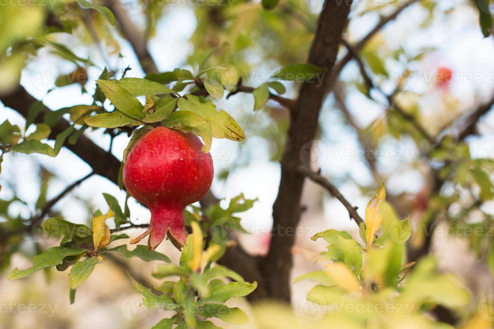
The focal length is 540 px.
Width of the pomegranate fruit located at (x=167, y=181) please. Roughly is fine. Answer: about 7 centimeters
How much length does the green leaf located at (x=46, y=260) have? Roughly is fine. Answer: about 7 centimeters
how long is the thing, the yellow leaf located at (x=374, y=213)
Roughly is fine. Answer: about 5 centimeters
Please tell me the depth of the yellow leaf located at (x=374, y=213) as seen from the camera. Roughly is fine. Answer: about 41 centimeters
